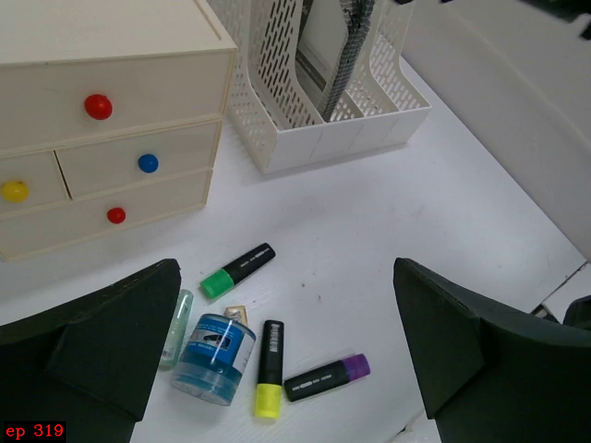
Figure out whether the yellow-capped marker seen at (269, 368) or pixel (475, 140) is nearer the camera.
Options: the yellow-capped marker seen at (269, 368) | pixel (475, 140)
the yellow-capped marker seen at (269, 368)

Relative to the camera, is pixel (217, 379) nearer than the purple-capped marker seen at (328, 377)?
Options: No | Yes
Yes

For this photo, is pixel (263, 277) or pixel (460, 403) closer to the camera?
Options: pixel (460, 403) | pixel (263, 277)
pixel (460, 403)

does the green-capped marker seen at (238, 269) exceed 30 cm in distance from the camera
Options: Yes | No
Yes

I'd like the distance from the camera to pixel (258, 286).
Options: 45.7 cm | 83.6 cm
45.7 cm

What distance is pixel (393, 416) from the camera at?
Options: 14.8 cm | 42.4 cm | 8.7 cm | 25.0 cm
42.4 cm

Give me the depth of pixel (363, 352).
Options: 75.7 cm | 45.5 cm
45.5 cm

